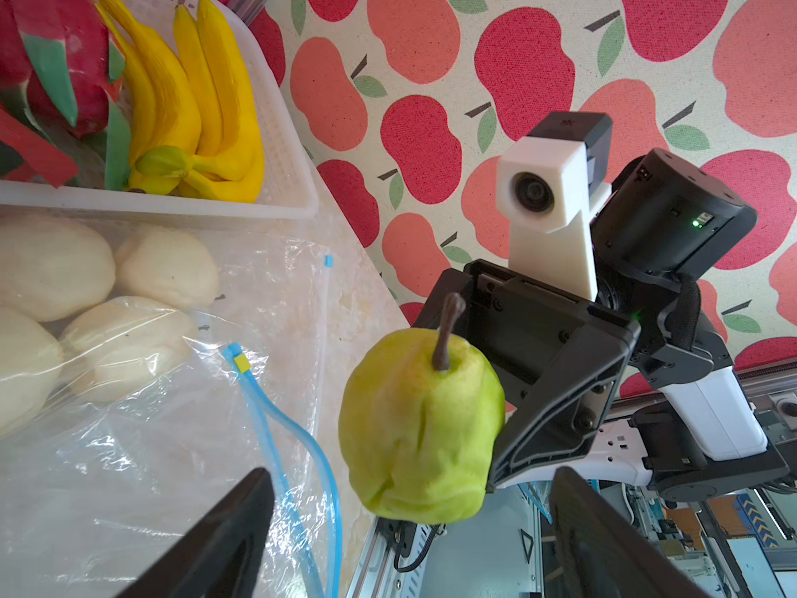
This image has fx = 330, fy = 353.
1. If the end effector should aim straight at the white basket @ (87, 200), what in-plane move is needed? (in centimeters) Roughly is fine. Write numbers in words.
Left: twenty-one centimetres / up: four centimetres.
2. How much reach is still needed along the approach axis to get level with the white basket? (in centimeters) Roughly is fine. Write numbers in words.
Sixteen centimetres.
